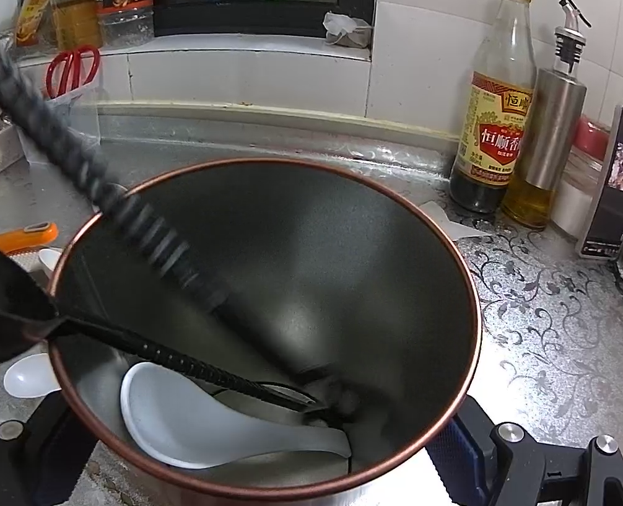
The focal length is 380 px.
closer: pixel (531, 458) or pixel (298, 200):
pixel (531, 458)
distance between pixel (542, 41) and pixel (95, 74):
0.530 meters
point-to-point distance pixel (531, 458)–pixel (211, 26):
0.552 meters
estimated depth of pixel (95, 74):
0.385 meters
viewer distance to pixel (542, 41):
0.313 meters
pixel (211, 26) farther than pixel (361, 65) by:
0.072 meters
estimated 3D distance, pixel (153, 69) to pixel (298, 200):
0.400 meters
